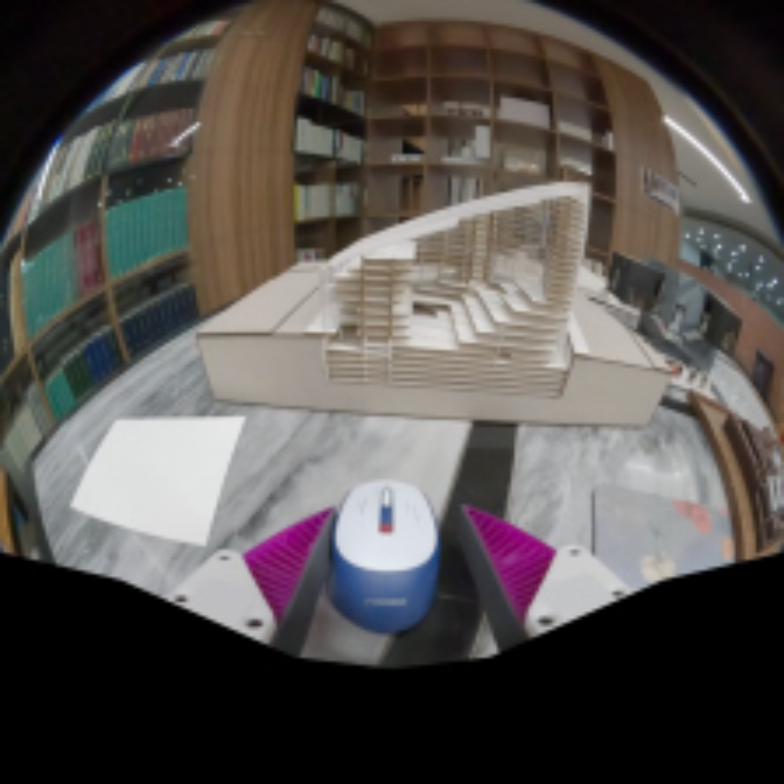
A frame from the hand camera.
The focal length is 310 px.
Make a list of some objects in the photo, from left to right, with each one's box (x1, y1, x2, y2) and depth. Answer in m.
teal book: [154, 192, 172, 256]; 0.852 m
white architectural model: [200, 182, 668, 424]; 0.292 m
black computer monitor: [609, 252, 665, 312]; 0.434 m

